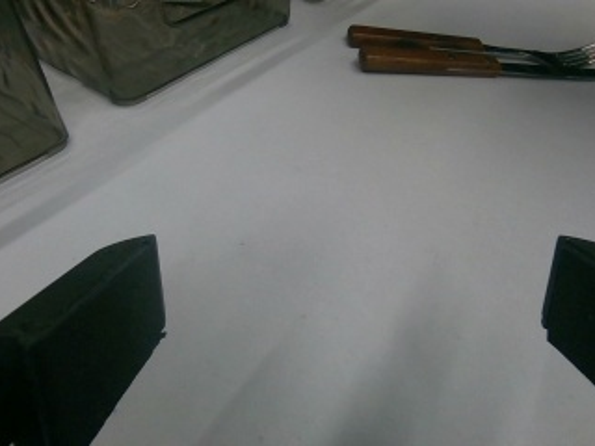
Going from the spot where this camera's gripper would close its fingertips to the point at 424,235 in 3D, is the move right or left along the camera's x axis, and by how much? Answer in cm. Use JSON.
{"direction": "right", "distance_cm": 4.1}

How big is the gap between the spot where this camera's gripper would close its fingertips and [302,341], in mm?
45

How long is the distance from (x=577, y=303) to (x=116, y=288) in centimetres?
8.7

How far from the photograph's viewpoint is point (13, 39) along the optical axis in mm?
154

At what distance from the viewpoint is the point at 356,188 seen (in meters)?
0.191

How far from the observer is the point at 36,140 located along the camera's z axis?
179 millimetres

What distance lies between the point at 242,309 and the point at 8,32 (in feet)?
0.434

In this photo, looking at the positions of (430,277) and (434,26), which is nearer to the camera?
(430,277)

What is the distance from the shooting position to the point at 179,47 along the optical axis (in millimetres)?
220

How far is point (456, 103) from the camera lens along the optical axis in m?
0.247

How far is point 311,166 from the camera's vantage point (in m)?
0.198

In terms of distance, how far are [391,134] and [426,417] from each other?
146 millimetres

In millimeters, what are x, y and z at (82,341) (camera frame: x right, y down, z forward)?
(-32, 18, 62)

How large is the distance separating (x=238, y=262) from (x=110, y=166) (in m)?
0.080

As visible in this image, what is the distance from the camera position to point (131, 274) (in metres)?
0.075

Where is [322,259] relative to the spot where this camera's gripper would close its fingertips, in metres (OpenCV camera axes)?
(-0.005, 0.007, 0.050)

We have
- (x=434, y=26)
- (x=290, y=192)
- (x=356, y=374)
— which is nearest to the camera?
(x=356, y=374)

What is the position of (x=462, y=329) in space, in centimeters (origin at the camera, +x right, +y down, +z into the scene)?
(6.2, 4.0, 14.8)

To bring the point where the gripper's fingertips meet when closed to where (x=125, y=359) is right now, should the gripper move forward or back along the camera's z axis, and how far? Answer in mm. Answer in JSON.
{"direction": "back", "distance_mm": 40}

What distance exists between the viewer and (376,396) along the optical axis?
0.425 feet

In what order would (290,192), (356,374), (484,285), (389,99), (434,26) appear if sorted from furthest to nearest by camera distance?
(434,26)
(389,99)
(290,192)
(484,285)
(356,374)

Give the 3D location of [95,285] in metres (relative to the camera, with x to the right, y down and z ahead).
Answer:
(-0.033, 0.010, 0.067)

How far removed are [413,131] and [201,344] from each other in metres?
0.161

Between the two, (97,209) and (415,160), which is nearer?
(97,209)

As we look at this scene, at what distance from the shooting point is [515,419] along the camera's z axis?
128mm

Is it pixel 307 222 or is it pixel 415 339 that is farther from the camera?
pixel 307 222

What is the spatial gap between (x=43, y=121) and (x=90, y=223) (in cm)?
5.3
